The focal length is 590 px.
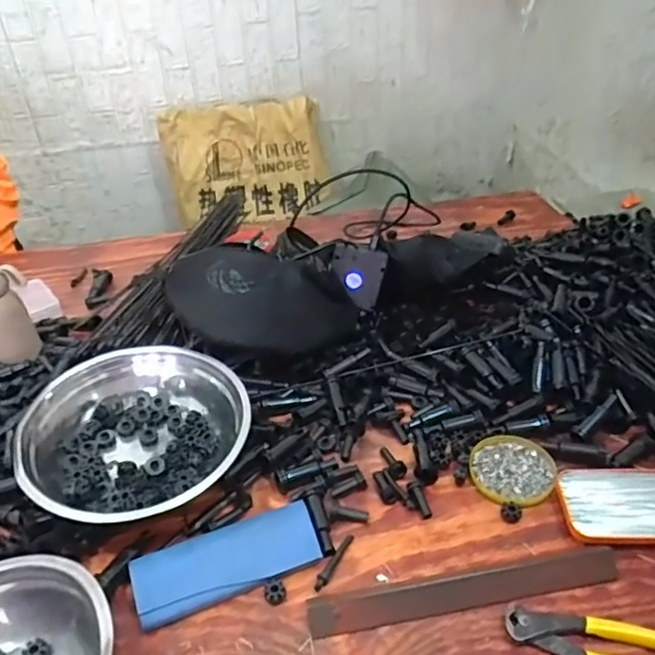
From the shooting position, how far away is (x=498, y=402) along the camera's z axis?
662mm

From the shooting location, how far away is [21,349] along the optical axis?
78.0cm

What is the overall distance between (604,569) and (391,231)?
0.699m

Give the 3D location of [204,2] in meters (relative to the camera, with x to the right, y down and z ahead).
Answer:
(-0.346, -0.914, 1.651)

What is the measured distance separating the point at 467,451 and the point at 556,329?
0.220 m

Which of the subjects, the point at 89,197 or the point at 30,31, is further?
the point at 89,197

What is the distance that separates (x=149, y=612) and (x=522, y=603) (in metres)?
0.309

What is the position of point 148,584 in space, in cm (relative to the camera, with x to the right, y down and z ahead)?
(-15.2, 21.8, 49.8)

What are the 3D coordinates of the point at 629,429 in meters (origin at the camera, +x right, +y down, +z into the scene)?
(0.332, 0.112, 0.646)

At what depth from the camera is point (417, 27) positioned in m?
1.760

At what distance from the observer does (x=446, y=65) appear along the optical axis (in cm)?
183.3

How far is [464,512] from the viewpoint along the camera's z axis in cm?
57.3

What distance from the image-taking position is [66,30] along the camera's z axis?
162.4 centimetres

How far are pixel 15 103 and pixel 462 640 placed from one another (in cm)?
184.0

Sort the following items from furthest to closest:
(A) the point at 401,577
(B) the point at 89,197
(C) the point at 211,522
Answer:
(B) the point at 89,197
(C) the point at 211,522
(A) the point at 401,577

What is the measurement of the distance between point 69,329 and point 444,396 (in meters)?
0.541

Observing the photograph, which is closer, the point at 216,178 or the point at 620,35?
the point at 620,35

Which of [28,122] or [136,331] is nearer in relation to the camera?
[136,331]

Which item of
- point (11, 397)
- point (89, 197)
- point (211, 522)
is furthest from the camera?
point (89, 197)

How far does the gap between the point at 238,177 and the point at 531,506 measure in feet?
4.523

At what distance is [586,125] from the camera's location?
1407 millimetres

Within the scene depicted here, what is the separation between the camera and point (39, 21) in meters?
1.602

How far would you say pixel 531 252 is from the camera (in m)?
0.968
